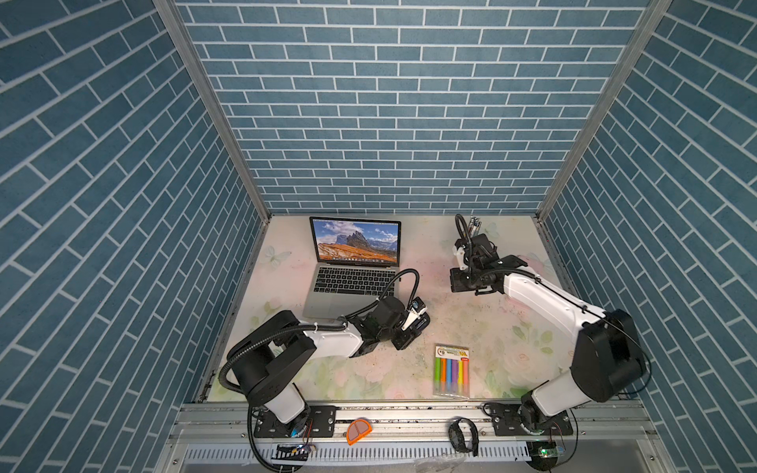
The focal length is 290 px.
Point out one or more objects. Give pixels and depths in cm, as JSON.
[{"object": "orange tool on rail", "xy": [358, 430], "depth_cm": 71.3}, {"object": "white fabric butterfly decoration", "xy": [269, 250], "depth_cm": 111.5}, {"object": "black wristwatch on rail", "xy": [457, 437], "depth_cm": 69.3}]
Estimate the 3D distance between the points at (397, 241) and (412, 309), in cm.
27.3
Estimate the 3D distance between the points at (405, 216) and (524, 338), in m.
0.641
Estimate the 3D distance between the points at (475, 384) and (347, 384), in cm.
35.8
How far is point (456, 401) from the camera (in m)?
0.794
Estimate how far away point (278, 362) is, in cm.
45.2
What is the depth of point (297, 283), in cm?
102.3
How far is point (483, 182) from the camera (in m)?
1.147
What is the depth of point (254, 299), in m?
0.983
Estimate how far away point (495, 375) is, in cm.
83.5
